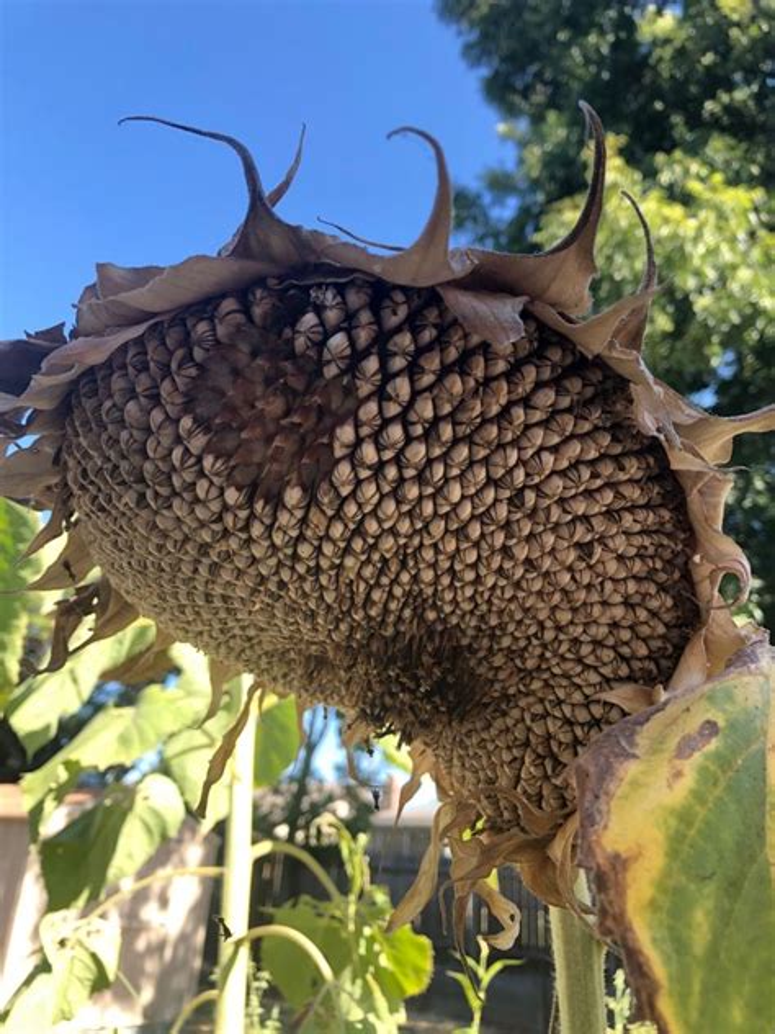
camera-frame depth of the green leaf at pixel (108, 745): 124 centimetres
